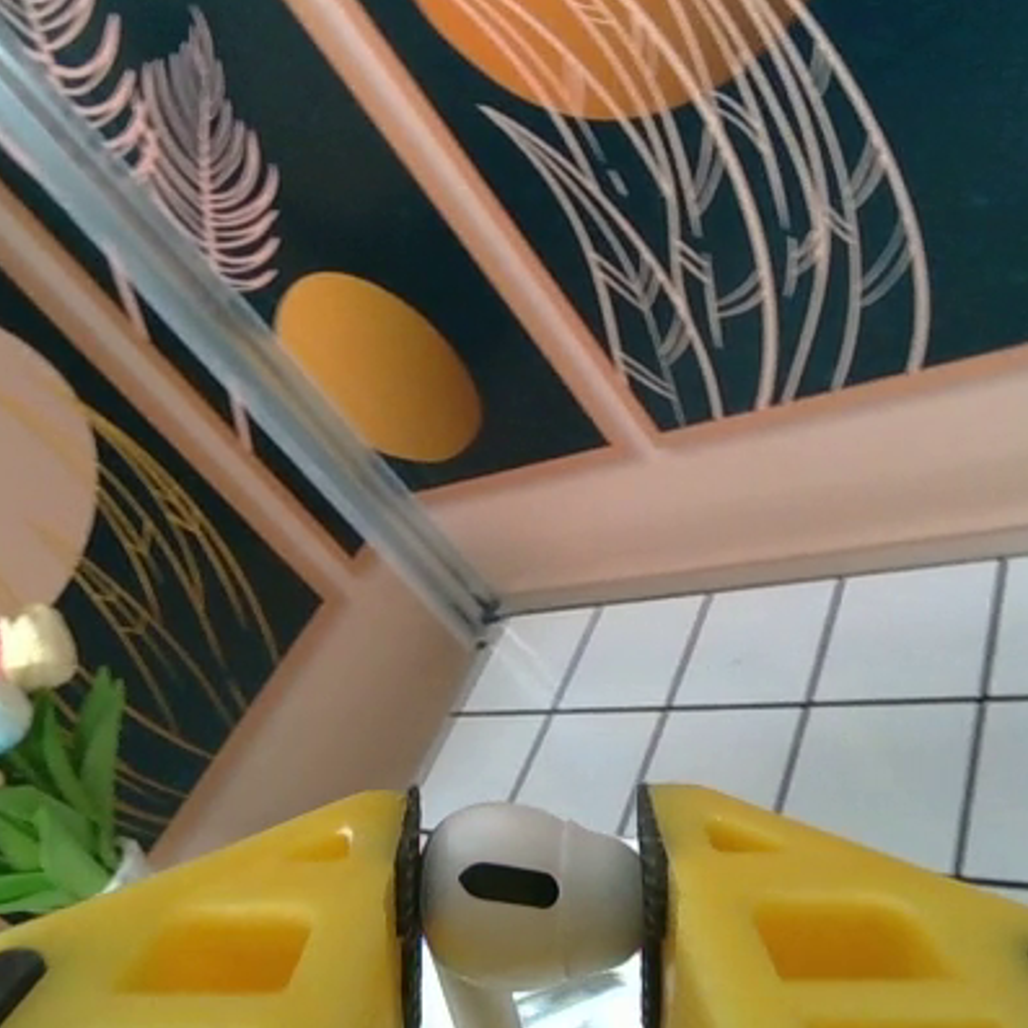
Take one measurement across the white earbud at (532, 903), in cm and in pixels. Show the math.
Actual size: about 1.5 cm
Edges: (532, 809), (532, 987)
Size in the image = 987 - 809 = 178 px
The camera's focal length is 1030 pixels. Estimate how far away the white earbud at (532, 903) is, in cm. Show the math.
Distance from the camera = focal length * actual size / size in the image = 1030 * 1.5 / 178 = 8.7 cm
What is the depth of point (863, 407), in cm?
60.6
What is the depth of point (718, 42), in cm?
49.2
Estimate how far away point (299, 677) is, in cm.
79.8
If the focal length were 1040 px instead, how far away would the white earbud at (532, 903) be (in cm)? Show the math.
Distance from the camera = focal length * actual size / size in the image = 1040 * 1.5 / 178 = 8.8 cm
